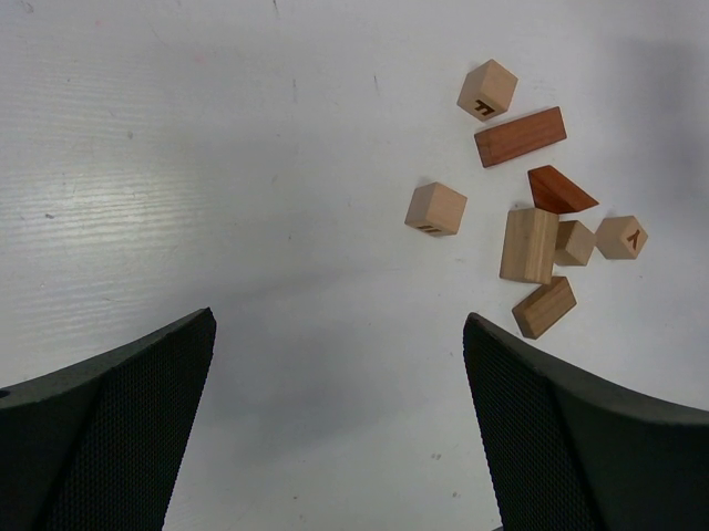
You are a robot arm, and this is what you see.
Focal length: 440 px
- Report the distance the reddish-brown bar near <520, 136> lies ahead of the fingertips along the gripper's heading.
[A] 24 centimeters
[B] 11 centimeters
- A
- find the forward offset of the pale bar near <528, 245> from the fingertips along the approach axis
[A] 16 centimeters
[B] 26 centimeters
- A
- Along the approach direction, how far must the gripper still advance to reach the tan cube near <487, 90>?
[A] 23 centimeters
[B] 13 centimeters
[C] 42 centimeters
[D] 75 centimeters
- A
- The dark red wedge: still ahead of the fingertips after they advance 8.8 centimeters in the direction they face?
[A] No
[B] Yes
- B
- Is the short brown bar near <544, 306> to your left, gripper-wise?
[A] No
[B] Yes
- A
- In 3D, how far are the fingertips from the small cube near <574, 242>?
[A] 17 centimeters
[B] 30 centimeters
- B
